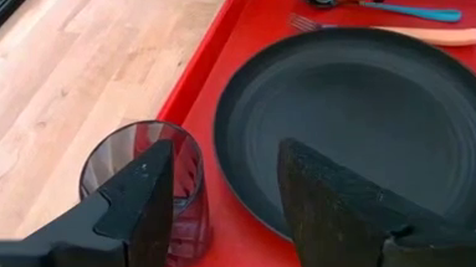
gripper lateral delta to the cup ... Left 54 mm.
depth to the cup ... 316 mm.
